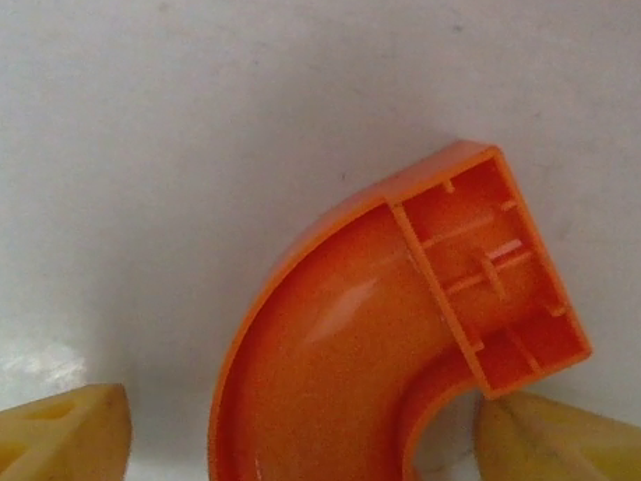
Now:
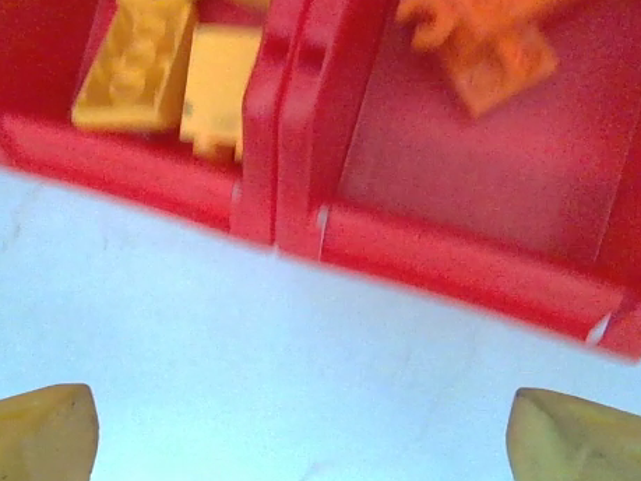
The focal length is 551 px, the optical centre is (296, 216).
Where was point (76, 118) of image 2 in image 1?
out of view
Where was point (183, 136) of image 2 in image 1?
out of view
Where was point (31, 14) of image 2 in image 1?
out of view
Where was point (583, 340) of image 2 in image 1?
out of view
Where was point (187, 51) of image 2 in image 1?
out of view
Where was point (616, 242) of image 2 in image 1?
out of view
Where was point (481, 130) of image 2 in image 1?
out of view
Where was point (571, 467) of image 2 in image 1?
on the gripper
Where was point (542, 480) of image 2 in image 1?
on the gripper
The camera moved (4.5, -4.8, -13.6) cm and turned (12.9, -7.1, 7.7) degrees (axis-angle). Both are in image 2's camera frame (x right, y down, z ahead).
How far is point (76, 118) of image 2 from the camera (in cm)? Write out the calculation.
In image 1: out of view, so can't triangulate
Depth ≈ 18.9 cm
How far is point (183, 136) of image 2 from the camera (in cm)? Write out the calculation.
In image 1: out of view, so can't triangulate
Depth ≈ 19.2 cm
